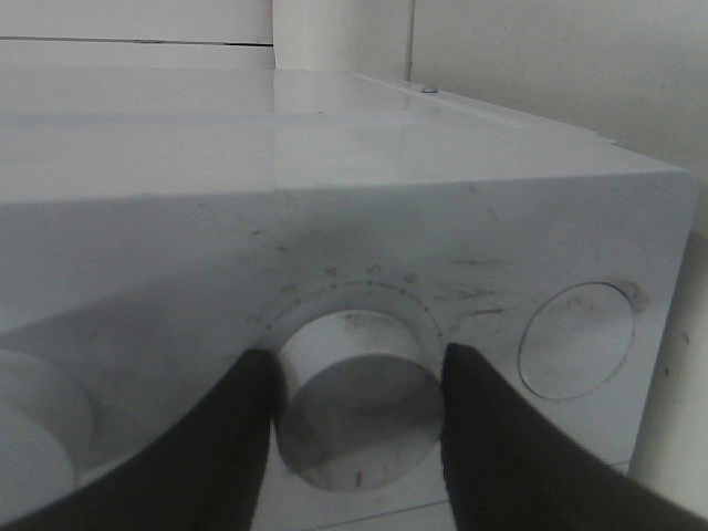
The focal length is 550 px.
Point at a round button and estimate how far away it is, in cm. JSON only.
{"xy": [576, 340], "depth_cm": 14.7}
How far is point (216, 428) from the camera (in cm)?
8.3
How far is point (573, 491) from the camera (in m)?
0.068
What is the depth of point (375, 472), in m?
0.117
